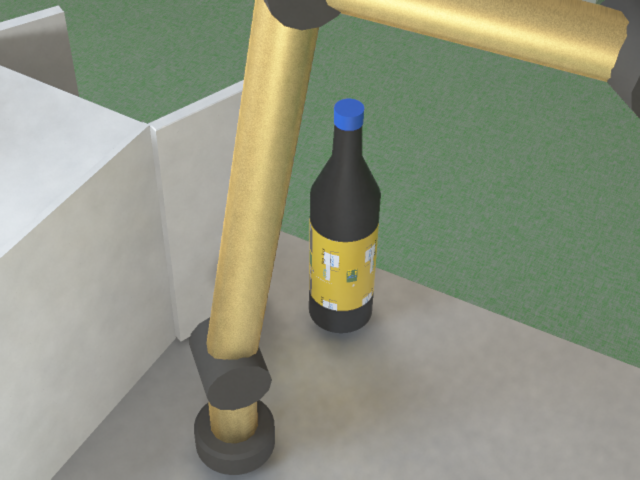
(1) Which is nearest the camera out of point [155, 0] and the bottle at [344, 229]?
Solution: the bottle at [344, 229]
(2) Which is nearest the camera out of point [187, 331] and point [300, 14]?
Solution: point [300, 14]
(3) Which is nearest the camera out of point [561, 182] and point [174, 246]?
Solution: point [174, 246]
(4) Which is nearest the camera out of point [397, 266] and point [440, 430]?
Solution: point [440, 430]
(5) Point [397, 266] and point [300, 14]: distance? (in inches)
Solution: around 64.1 inches
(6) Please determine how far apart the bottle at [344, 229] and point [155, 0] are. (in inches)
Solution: around 84.3 inches
